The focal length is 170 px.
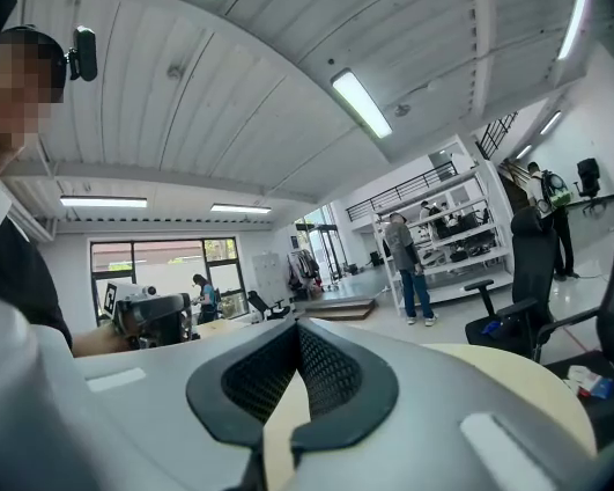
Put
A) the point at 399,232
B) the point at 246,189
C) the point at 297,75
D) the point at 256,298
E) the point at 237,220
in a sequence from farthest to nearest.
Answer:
1. the point at 237,220
2. the point at 256,298
3. the point at 246,189
4. the point at 399,232
5. the point at 297,75

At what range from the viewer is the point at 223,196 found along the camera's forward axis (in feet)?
9.922

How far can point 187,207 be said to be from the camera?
2.983 meters

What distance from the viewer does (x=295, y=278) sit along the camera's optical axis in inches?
213.24

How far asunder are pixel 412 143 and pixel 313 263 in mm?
4350

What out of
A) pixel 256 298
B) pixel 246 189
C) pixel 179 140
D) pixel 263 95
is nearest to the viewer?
pixel 263 95

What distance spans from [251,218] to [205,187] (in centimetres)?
244.2

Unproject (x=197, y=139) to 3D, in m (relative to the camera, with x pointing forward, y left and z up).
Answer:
(1.561, 1.241, 1.195)

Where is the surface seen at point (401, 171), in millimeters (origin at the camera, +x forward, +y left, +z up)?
(7182, -4432, 3336)

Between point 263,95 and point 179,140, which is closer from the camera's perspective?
point 263,95

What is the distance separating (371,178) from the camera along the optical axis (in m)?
3.461

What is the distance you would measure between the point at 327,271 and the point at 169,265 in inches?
176.75

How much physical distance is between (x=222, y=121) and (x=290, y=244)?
464.8 centimetres

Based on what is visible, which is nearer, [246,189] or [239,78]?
[239,78]

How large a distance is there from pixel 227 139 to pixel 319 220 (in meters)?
4.240

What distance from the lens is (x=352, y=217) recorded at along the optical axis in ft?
19.645

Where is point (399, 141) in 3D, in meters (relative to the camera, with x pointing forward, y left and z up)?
(2.669, -1.702, 1.843)

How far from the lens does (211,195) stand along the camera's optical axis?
2.842m

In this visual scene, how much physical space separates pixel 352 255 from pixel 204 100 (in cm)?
539.1

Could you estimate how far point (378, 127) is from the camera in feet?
5.580

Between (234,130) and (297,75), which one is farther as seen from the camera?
(234,130)

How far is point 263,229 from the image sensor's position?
5.268 m

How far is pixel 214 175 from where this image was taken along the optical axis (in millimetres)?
2319
